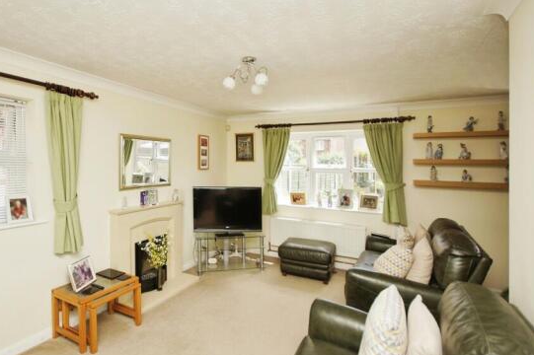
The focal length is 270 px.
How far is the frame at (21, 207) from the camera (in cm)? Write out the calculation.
Edge pixels: (20, 196), (20, 221)
Real span ≈ 20.6 cm
Span in pixels = 221 - 196 = 25 px
Depth = focal length × real span / span in pixels = 270 × 20.6 / 25 = 222.5 cm
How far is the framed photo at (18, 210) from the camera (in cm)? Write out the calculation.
Edge pixels: (20, 196), (20, 221)
Real span ≈ 20.7 cm
Span in pixels = 221 - 196 = 25 px
Depth = focal length × real span / span in pixels = 270 × 20.7 / 25 = 223.6 cm
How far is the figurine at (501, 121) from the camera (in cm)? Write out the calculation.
Edge pixels: (501, 110), (501, 130)
Real span ≈ 22.4 cm
Span in pixels = 130 - 110 = 20 px
Depth = focal length × real span / span in pixels = 270 × 22.4 / 20 = 302.4 cm
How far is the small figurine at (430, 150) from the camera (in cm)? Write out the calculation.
Edge pixels: (429, 141), (429, 158)
Real span ≈ 22.4 cm
Span in pixels = 158 - 141 = 17 px
Depth = focal length × real span / span in pixels = 270 × 22.4 / 17 = 355.8 cm
